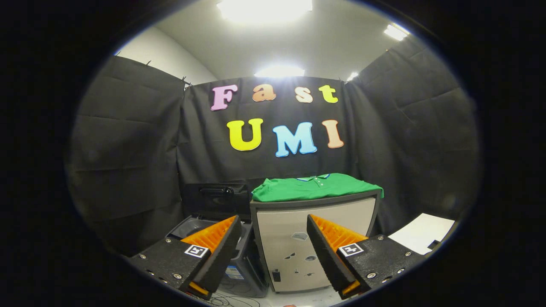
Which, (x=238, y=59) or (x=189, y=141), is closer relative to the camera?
(x=189, y=141)

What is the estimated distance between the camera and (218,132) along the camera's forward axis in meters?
1.150

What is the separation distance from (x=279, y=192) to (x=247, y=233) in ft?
0.961

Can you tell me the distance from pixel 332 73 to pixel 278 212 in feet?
10.940

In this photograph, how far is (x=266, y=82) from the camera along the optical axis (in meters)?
1.263

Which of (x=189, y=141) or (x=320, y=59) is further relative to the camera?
(x=320, y=59)

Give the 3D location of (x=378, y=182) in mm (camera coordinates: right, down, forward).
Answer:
(799, 211, 885)

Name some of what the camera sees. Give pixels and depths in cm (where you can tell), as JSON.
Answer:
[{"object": "washing machine", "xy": [246, 267]}, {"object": "green polo shirt", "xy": [313, 186], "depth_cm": 45.2}, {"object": "pale cabinet", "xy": [298, 251], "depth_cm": 37.7}]

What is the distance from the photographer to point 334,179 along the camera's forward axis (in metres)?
0.514

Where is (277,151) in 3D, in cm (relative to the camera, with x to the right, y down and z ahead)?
(0.2, -7.4, 118.7)

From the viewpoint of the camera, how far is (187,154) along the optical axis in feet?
3.323

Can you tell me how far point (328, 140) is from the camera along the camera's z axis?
46.36 inches

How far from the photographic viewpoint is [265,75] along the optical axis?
130.3cm

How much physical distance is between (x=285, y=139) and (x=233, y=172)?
0.548 meters

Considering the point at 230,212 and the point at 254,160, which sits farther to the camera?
the point at 254,160

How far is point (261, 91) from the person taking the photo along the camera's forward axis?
125.1 centimetres

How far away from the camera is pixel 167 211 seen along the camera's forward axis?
742mm

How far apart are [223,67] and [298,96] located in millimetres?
2266
